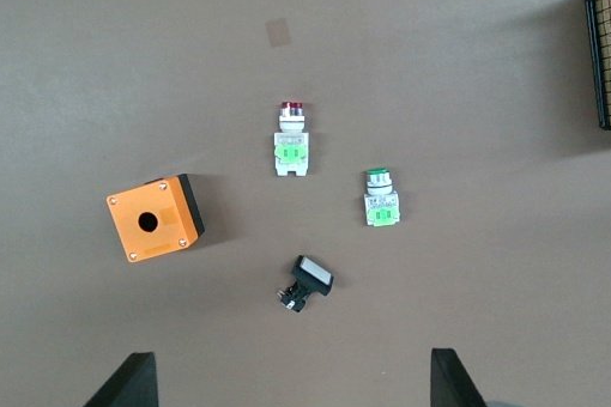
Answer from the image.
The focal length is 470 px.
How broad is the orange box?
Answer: roughly 8.6 centimeters
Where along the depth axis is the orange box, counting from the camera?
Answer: roughly 49.4 centimeters
